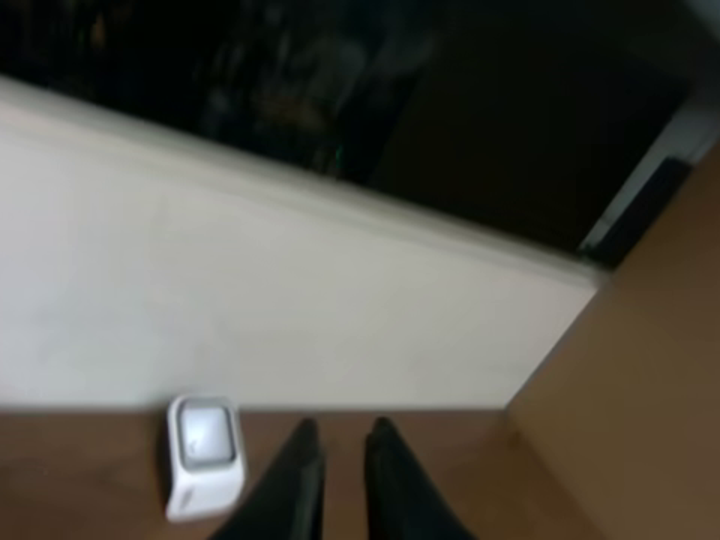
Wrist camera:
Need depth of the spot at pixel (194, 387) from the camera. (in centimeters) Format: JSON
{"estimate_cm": 68}

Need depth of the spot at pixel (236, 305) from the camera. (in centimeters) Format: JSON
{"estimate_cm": 63}

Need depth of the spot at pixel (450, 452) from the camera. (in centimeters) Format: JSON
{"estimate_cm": 90}

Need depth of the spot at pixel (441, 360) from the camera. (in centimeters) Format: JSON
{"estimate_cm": 90}

